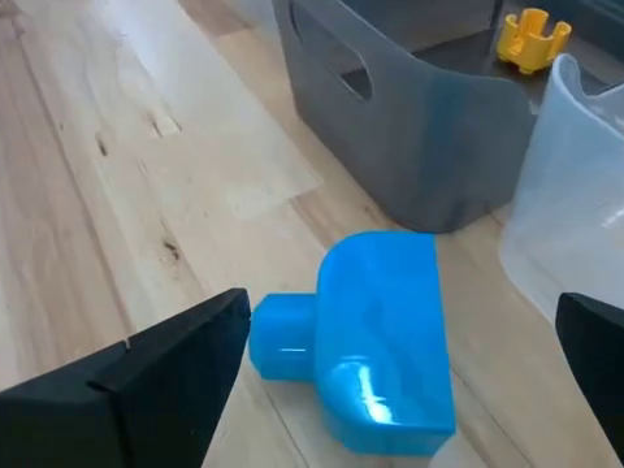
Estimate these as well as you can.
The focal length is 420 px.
Operator: First claim: the yellow block at (525, 47) is not nearer the camera than the blue plastic toy. Second claim: the blue plastic toy is not nearer the camera than the yellow block at (525, 47). Which is mistaken, the second claim or the first claim? Answer in JSON.
Robot: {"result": "the second claim"}
Operator: By the rule that equal-sized things look smaller with distance, which of two equal-sized objects at these positions would seem smallest, the yellow block at (525, 47) or the blue plastic toy? Answer in JSON.
Robot: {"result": "the yellow block"}
Operator: If you removed whichever of the blue plastic toy or the yellow block at (525, 47) is further right in the image, which would remain? Answer in JSON.
Robot: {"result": "the blue plastic toy"}
Operator: If the blue plastic toy were pushed straight toward the yellow block at (525, 47), which way would it move from the camera's view, right or left? Answer in JSON.
Robot: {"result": "right"}
